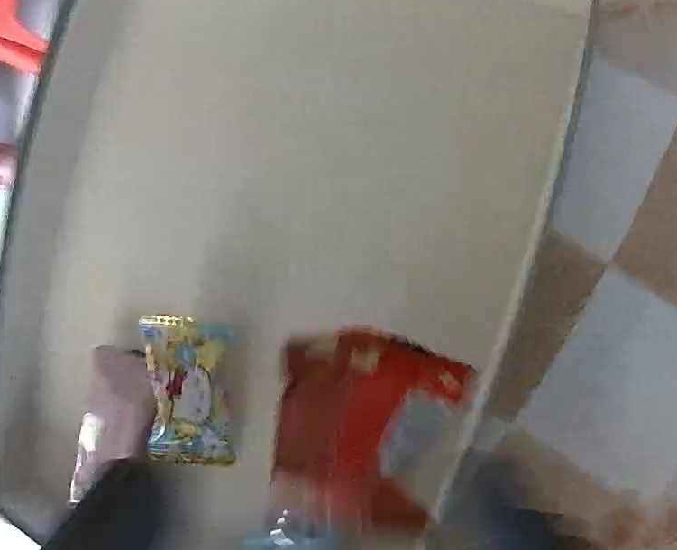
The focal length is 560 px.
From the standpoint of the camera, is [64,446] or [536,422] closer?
[536,422]

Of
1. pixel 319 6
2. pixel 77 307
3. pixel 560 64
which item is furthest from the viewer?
pixel 77 307

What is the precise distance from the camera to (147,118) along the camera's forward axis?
23.3 cm

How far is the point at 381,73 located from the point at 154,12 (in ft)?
0.384

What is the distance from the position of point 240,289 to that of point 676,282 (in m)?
0.166

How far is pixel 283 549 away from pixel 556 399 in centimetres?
12.4

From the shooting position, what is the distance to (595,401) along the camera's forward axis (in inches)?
7.15

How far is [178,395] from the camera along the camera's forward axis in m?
0.216

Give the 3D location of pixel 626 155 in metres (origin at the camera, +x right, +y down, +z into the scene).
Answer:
(0.103, -0.044, 0.178)

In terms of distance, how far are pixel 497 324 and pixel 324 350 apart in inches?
2.52

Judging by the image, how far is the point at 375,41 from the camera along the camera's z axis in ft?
0.662

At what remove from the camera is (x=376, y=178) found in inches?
7.96

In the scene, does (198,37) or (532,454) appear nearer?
(532,454)

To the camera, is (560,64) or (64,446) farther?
(64,446)

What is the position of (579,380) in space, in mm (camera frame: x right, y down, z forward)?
(86, 37, 184)

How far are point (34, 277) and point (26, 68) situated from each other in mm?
924

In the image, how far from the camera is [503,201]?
188mm

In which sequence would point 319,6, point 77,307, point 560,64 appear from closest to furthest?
point 560,64
point 319,6
point 77,307

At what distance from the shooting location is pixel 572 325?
0.185m

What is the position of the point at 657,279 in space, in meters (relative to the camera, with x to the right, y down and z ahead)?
(0.113, 0.000, 0.175)

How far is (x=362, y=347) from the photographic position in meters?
0.199

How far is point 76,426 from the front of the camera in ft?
0.816

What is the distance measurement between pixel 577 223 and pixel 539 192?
0.018m
